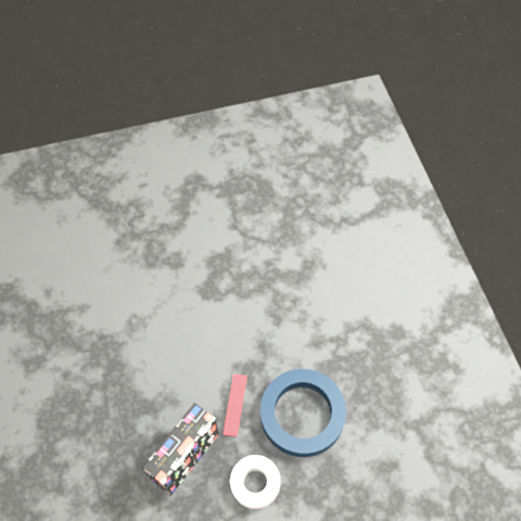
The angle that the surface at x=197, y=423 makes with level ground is 0 deg.
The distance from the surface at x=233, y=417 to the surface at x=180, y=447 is 11.0 centimetres.
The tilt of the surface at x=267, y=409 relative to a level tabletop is 0 deg.
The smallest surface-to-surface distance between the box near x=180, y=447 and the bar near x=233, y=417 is 0.6 centimetres.
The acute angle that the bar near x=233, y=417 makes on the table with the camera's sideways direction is 82 deg.
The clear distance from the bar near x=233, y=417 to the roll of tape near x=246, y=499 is 3.4 centimetres.
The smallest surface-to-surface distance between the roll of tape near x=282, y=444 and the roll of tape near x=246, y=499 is 2.2 centimetres.
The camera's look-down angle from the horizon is 61 deg.
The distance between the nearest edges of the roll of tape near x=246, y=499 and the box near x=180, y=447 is 4.6 centimetres.
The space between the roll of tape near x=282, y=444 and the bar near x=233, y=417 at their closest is 2.6 centimetres.
